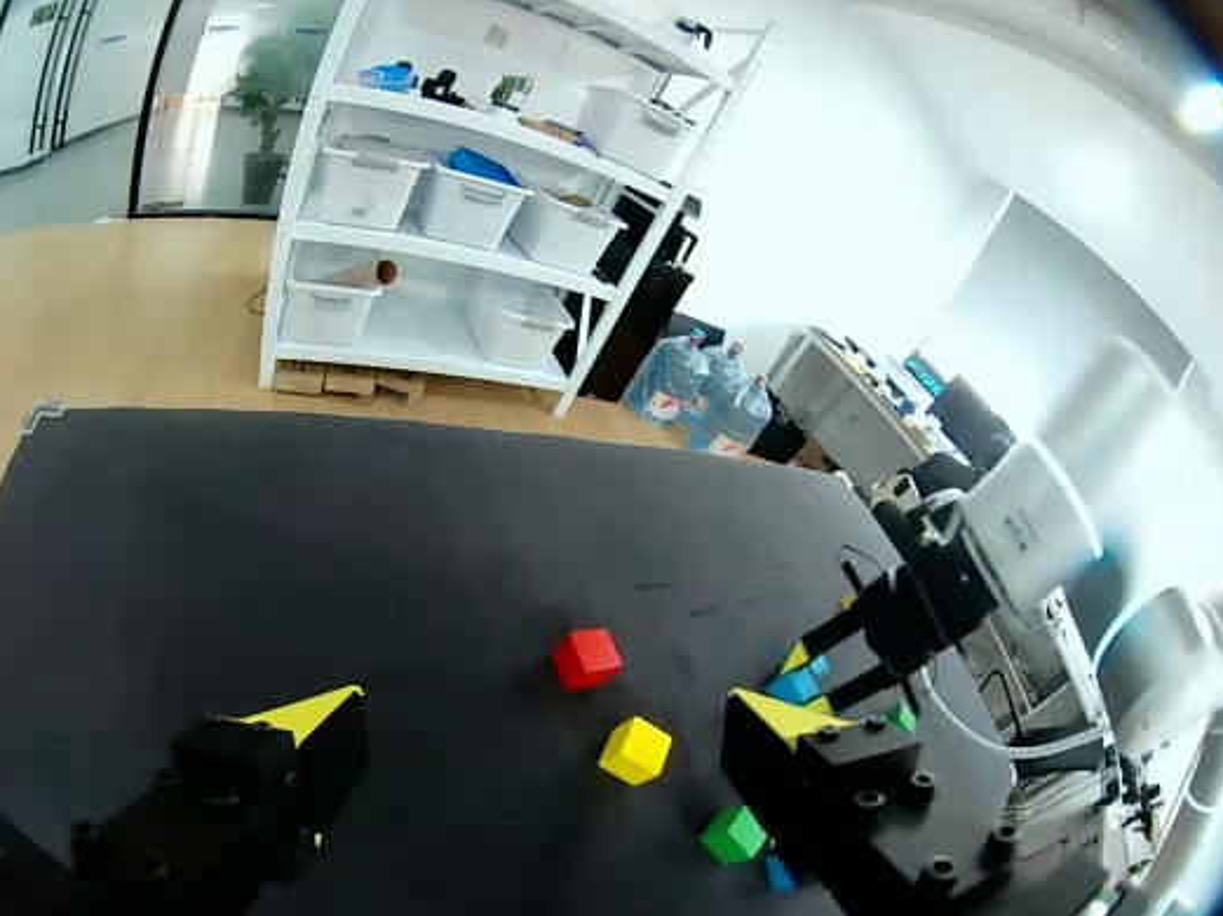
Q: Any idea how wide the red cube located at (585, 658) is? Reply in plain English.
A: A grasp on the red cube located at (585, 658) requires a jaw opening of about 4.1 centimeters.
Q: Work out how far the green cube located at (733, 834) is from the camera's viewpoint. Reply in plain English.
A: The depth at the green cube located at (733, 834) is 24.6 centimeters.
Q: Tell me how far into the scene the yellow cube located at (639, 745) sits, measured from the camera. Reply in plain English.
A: Seen from the camera, the yellow cube located at (639, 745) lies at a depth of 26.9 centimeters.
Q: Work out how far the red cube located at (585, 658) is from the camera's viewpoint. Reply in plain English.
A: Along the camera's viewing axis, the red cube located at (585, 658) is 29.8 centimeters out.
